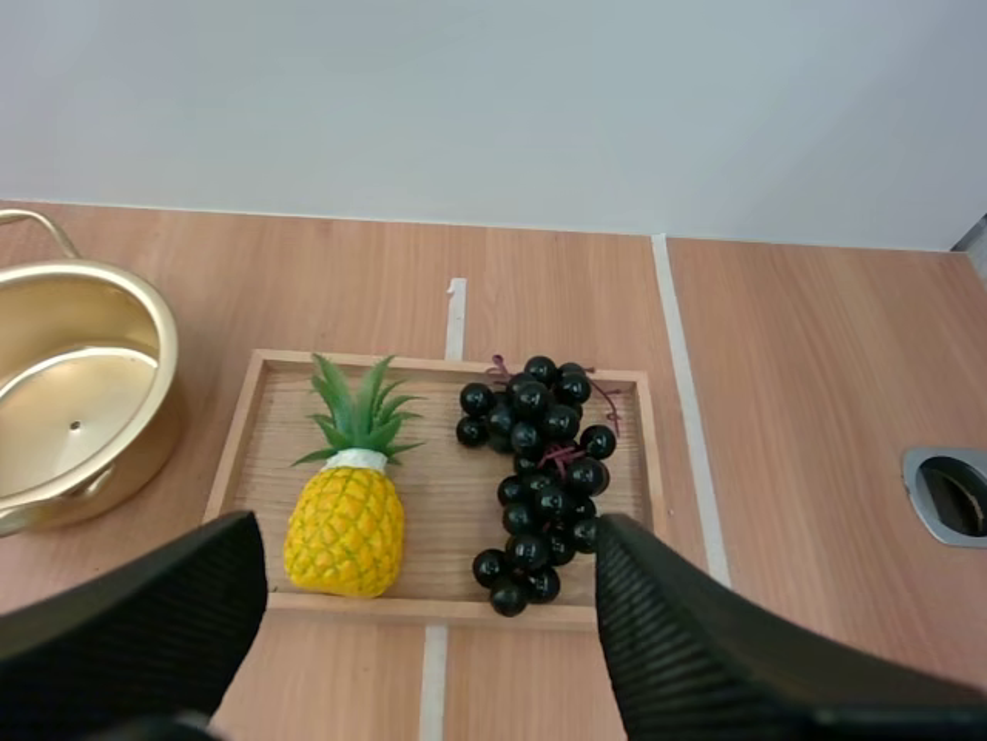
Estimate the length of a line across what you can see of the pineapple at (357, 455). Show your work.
Actual span ≈ 12.3 cm
Opposite edges: (336, 592), (371, 368)
Span in the image = √((371 - 336)² + (592 - 368)²) = 227 px
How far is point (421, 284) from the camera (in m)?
0.456
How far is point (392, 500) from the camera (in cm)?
31.4
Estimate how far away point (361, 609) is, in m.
0.307
